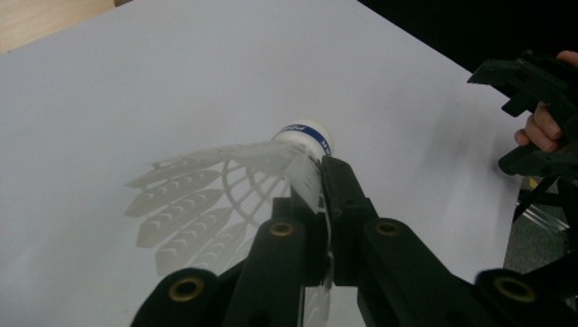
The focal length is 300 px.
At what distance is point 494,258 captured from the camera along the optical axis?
0.299 meters

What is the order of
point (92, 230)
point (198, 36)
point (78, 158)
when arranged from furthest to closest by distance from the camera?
point (198, 36) → point (78, 158) → point (92, 230)

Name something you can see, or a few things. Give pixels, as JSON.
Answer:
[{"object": "shuttlecock", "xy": [273, 164]}]

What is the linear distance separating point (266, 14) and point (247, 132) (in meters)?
0.192

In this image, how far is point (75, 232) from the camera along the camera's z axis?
0.216 metres

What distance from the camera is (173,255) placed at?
8.93 inches

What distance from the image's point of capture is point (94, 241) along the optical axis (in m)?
0.216

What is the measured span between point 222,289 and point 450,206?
0.317m

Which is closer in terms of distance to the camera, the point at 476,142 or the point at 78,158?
the point at 78,158

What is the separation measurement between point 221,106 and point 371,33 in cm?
26.3

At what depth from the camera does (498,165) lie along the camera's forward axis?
36.5 centimetres

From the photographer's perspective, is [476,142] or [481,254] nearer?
[481,254]

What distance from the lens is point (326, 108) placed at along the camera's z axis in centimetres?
33.8

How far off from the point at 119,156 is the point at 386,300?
25.4 centimetres

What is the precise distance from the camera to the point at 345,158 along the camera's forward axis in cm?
31.0

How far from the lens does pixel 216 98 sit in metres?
0.305

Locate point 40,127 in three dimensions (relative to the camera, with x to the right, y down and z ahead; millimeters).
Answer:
(-209, -30, 246)

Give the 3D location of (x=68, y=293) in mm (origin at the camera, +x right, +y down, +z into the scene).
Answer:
(-149, 88, 198)
